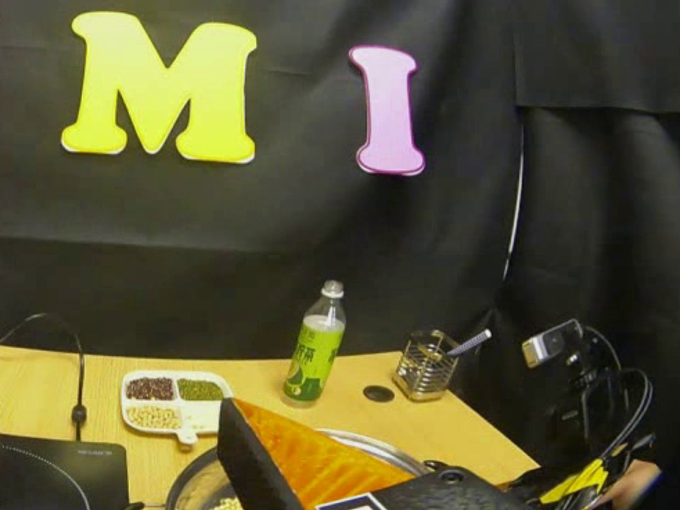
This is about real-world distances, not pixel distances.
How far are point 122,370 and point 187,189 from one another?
360 mm

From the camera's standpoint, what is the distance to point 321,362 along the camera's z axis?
1.948ft

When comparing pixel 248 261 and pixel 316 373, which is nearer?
pixel 316 373

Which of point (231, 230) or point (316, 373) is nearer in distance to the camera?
point (316, 373)

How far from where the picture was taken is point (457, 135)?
0.97m

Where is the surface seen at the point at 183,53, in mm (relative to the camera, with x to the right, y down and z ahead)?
(-241, -397, 661)

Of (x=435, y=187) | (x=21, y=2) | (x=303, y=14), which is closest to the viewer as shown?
(x=21, y=2)

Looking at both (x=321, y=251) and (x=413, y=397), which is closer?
(x=413, y=397)

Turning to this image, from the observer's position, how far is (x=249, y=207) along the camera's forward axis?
77.7cm

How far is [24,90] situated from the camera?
0.53m

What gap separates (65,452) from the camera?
1.082 feet

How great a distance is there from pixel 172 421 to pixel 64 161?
49.1 centimetres

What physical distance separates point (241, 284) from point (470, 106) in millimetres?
697

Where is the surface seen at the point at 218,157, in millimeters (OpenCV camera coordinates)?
(-208, -194, 736)

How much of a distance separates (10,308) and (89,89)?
1.501 ft

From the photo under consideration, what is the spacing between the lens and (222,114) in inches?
28.42

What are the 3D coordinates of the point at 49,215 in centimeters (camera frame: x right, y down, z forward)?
(-46.2, -7.0, 59.5)

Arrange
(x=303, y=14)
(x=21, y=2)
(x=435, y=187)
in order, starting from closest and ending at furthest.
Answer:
(x=21, y=2) → (x=303, y=14) → (x=435, y=187)

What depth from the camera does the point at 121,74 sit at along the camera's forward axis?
0.61 meters

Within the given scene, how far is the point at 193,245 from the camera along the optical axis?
0.74 m

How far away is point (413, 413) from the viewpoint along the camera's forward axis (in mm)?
653

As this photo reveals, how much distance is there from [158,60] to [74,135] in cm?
21.1

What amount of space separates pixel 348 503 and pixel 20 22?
0.81 metres
